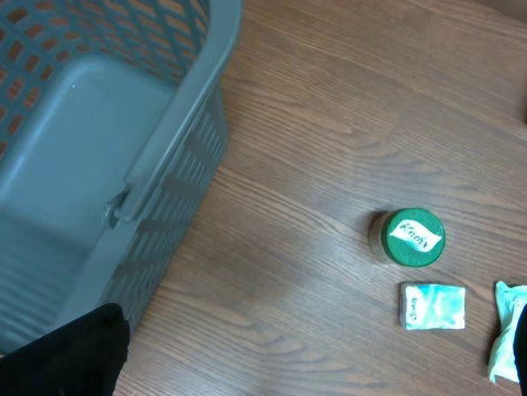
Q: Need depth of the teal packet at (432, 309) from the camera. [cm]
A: 44 cm.
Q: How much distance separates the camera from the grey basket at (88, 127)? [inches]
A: 18 in.
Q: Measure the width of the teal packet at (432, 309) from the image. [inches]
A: 2 in.
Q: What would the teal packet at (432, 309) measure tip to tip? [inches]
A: 3 in.
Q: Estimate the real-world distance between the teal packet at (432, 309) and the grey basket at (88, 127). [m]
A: 0.48 m.
